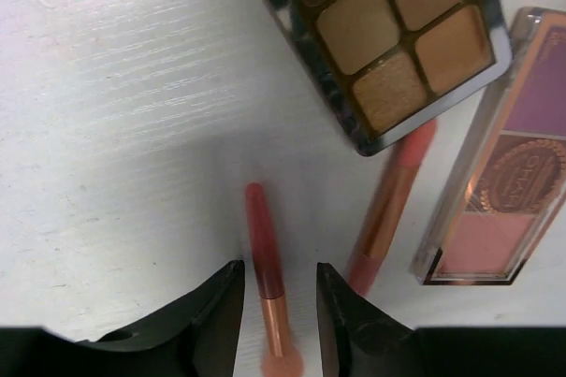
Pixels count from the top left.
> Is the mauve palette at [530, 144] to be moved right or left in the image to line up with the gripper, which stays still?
left
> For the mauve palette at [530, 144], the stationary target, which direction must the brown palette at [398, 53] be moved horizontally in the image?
right
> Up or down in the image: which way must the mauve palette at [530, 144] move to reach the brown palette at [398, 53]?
up
